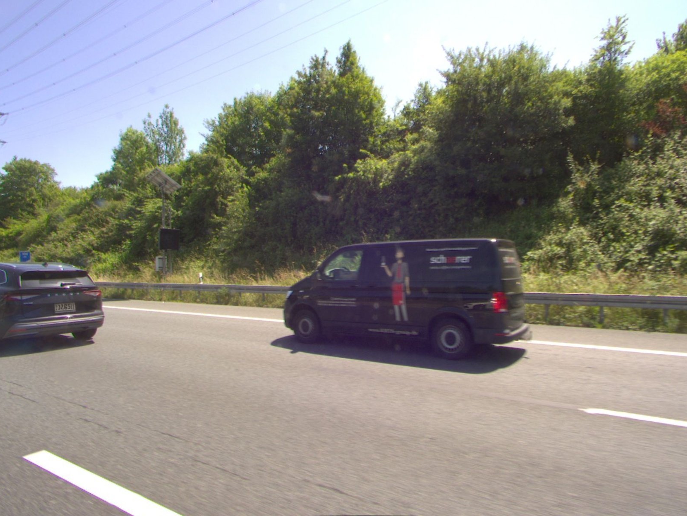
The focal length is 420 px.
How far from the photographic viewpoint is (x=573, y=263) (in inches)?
563

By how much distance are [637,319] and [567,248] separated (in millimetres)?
5259

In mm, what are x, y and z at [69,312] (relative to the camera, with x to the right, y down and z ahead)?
(-5221, 1011, 8291)

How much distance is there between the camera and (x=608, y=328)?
10232mm

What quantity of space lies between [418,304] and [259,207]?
69.3 feet

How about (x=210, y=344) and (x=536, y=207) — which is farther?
(x=536, y=207)

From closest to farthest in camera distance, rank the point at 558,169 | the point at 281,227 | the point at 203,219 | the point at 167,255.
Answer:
the point at 558,169, the point at 281,227, the point at 167,255, the point at 203,219

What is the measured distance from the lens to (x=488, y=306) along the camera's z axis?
6.37 meters

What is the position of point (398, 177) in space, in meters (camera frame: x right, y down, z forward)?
(2.84, -3.97, 21.70)

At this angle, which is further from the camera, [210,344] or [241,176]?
[241,176]

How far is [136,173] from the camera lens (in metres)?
40.3

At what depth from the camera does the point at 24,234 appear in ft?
149

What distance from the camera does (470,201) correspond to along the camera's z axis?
781 inches

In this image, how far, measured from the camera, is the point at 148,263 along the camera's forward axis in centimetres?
2808

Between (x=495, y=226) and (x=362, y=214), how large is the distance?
656 cm

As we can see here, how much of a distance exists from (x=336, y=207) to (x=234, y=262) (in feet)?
21.3

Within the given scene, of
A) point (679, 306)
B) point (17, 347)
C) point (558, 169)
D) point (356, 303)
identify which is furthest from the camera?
point (558, 169)

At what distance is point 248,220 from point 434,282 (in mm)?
20726

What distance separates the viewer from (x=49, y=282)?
808 centimetres

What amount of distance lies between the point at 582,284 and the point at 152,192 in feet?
99.6

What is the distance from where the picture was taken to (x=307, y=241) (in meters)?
22.2

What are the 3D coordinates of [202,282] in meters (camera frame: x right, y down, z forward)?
(-6.39, 1.06, 19.43)

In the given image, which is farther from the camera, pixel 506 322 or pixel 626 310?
pixel 626 310
